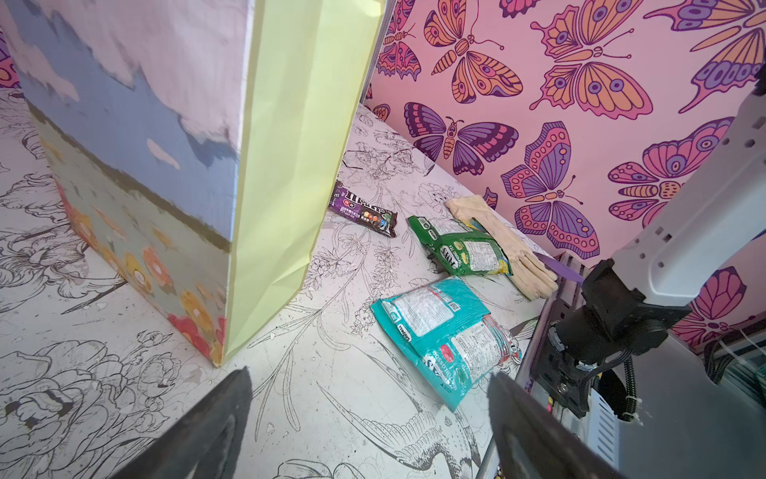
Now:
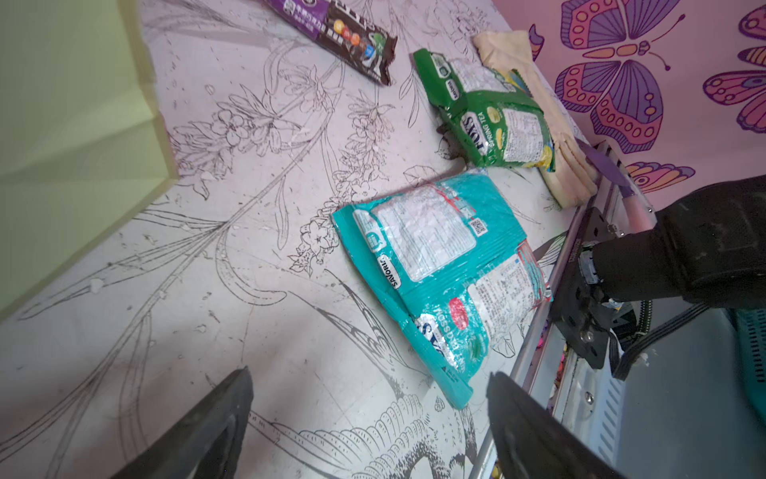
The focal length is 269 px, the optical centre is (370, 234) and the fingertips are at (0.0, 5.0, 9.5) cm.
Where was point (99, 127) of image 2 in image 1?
[291, 270]
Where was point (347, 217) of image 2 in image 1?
[378, 305]
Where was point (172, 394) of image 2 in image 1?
[302, 387]
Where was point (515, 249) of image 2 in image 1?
[480, 319]
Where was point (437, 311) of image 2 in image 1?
[434, 352]
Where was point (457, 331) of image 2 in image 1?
[447, 364]
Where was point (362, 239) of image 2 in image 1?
[387, 316]
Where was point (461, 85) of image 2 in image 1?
[437, 232]
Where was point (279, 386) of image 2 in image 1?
[350, 393]
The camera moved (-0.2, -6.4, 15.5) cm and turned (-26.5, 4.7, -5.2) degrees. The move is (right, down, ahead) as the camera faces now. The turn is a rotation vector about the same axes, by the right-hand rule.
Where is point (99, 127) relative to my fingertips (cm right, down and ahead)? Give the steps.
Same point in image 1: (291, 270)
Lens distortion: small
With the camera's turn undone = (291, 270) rotated by (26.5, -4.7, 5.2) degrees = (264, 132)
Disparity in x = 264 − 99 = 165 px
Pixels from centre = 264 − 370 = -106 px
Depth = (focal length × move right − pixels from centre × move ahead) ÷ disparity = (269 × (-0.2) − (-106) × 15.5) ÷ 165 = (-53.8 − (-1643)) ÷ 165 = 1589.2 ÷ 165 = 9.6 cm
Right of the camera ≈ -9.8 cm
Down from the camera ≈ -3.6 cm
Offset = (right, down, depth) − fingertips = (-9.8, -3.6, 9.6) − (0.0, 5.0, 9.5) = (-9.8, -8.6, 0.1) cm
Would closing now pinch that exact spot? no
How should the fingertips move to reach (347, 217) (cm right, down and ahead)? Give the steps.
Same point in image 1: (378, 305)
Lens distortion: small, but non-square pixels can throw off triangulation
Depth ≈ 18.2 cm
Right of the camera = (x − centre x) × depth ÷ focal length = (347 − 370) × 18.2 ÷ 269 = -1.6 cm
Down from the camera = (y − centre y) × depth ÷ focal length = (217 − 234) × 18.2 ÷ 269 = -1.2 cm
Offset = (right, down, depth) − fingertips = (-1.6, -1.2, 18.2) − (0.0, 5.0, 9.5) = (-1.6, -6.2, 8.7) cm
Would closing now pinch that exact spot? no
